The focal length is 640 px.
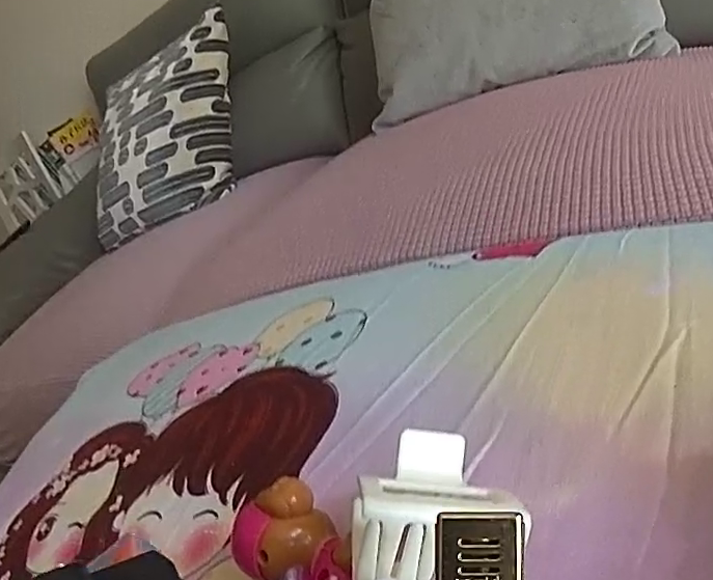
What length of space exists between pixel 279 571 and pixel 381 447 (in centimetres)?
7.9

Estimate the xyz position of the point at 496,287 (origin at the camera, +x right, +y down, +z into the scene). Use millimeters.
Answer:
(74, -2, 337)

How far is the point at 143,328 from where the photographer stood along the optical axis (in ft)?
2.48

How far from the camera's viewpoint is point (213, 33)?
1.11m

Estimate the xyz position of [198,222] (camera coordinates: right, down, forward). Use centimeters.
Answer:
(-25.4, -12.0, 101.9)

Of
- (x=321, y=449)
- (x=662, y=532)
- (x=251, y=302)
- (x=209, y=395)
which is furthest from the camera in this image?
(x=251, y=302)

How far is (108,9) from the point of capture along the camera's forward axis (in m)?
1.53

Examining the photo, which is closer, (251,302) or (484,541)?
(484,541)

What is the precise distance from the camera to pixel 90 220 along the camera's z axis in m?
1.50

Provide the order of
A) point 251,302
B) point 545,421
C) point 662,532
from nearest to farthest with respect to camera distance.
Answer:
1. point 662,532
2. point 545,421
3. point 251,302

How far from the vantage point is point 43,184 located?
180.1 cm

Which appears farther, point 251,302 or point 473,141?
point 473,141

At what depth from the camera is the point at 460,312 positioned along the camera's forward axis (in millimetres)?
330

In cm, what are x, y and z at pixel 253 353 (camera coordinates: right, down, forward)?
(-6.7, 3.9, 41.4)

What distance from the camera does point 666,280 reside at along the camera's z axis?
0.27m

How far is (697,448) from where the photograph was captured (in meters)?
0.19

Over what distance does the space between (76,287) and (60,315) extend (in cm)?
13.1

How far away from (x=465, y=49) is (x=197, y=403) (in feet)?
1.90

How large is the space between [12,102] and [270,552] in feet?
6.60

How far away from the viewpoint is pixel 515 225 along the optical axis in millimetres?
438

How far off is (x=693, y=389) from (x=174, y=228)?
972 mm

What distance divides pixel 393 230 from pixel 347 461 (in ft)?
0.91

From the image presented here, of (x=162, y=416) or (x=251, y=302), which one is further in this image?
(x=251, y=302)
